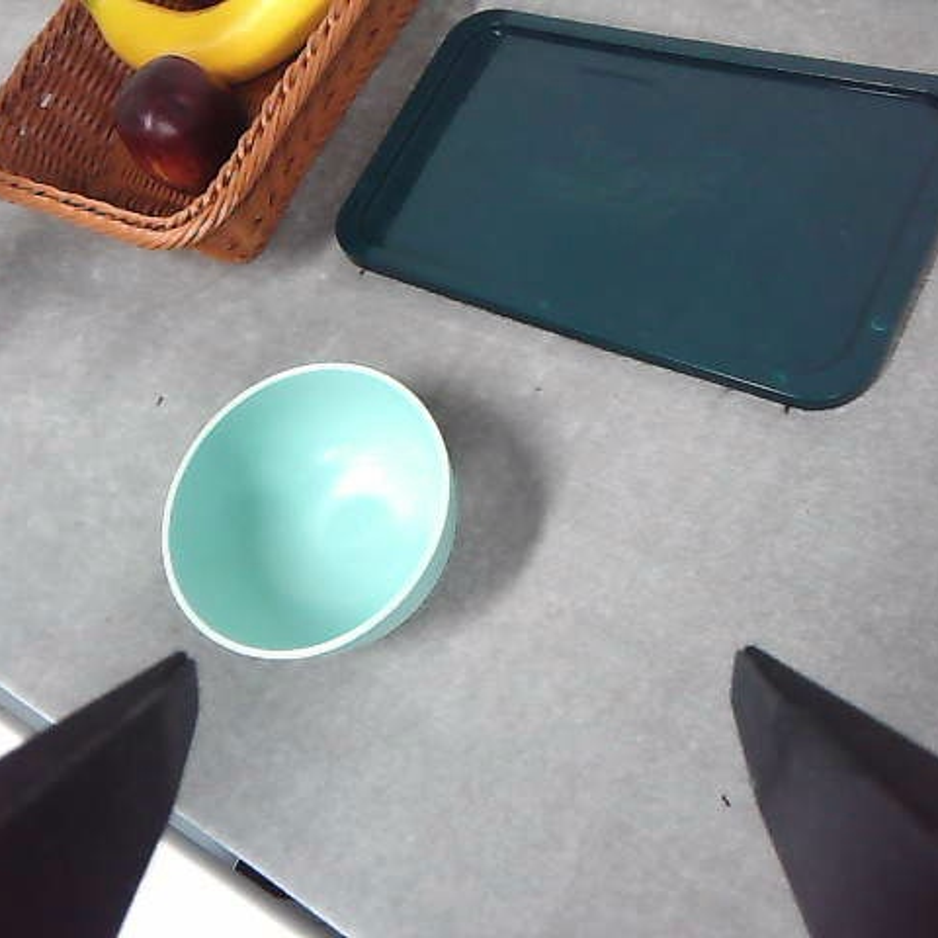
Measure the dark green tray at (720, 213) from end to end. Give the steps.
Physical size: about 26.7 cm
Edges: (410, 99), (927, 259)
Size in the image = sqrt((927 - 410)^2 + (259 - 99)^2) = 541 px
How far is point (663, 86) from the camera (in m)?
0.425
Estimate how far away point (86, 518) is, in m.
0.437
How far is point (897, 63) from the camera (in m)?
0.394
